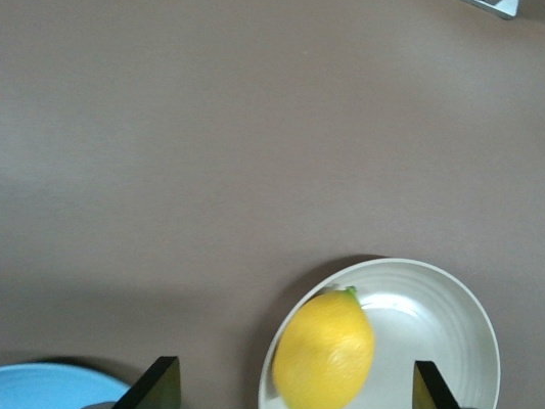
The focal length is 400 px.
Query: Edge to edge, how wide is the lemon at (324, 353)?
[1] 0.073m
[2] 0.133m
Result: 1
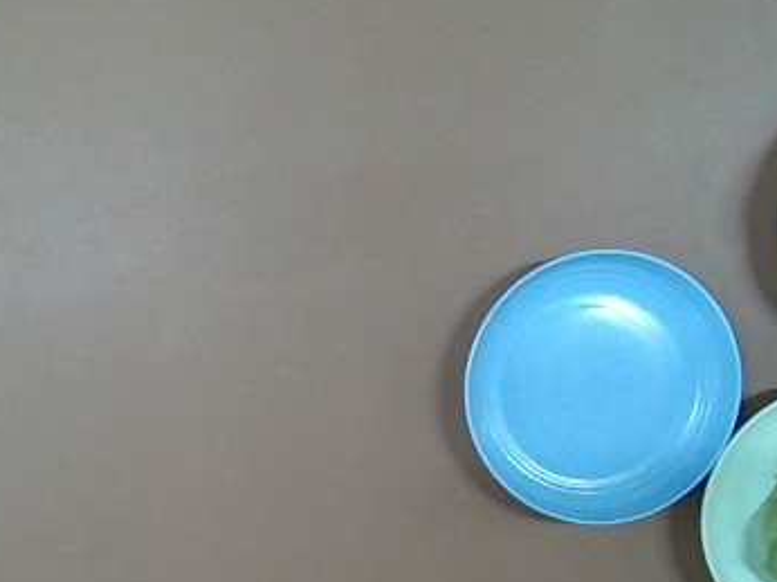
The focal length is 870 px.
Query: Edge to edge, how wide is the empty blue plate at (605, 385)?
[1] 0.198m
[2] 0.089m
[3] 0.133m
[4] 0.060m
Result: 1
